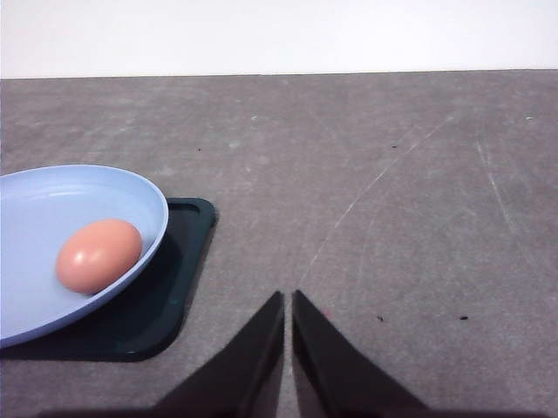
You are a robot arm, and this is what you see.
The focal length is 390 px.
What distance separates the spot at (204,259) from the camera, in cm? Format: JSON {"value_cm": 30.6}
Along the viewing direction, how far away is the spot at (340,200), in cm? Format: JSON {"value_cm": 36.9}
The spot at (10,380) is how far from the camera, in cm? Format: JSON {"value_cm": 22.5}
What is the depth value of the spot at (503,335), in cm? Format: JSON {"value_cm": 24.3}
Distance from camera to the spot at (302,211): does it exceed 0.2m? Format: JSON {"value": true}
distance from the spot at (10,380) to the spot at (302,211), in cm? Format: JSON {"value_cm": 23.8}
